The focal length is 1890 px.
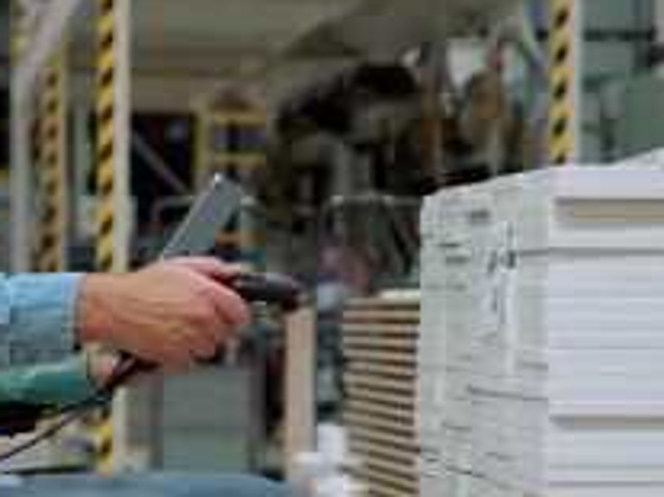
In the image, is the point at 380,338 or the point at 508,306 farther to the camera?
the point at 380,338

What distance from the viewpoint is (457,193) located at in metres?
2.87

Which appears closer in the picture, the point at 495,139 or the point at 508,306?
the point at 508,306

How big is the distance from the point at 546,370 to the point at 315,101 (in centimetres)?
1034

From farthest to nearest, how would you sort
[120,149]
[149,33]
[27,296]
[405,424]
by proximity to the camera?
1. [149,33]
2. [120,149]
3. [405,424]
4. [27,296]

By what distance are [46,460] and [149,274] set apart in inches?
338

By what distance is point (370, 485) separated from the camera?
5719 mm

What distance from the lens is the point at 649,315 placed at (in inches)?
93.9

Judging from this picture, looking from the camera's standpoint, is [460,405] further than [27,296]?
Yes

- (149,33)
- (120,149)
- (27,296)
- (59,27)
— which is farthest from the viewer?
(149,33)

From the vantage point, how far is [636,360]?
93.9 inches

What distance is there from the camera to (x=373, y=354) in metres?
5.77

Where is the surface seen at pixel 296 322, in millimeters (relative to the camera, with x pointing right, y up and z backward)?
(-148, -309, -7935)

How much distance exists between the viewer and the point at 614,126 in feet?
51.8

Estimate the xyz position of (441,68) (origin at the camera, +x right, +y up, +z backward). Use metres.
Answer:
(0.62, 1.03, -10.95)

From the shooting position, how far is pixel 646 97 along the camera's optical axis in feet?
50.3

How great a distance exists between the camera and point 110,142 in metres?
7.87

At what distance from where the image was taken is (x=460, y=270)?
2.84 m

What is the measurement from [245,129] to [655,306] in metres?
18.4

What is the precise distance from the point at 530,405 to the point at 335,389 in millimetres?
6996

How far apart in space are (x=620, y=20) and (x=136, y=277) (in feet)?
57.1

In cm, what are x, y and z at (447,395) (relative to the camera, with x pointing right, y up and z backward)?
(18, -23, -291)

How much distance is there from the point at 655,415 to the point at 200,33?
957 centimetres
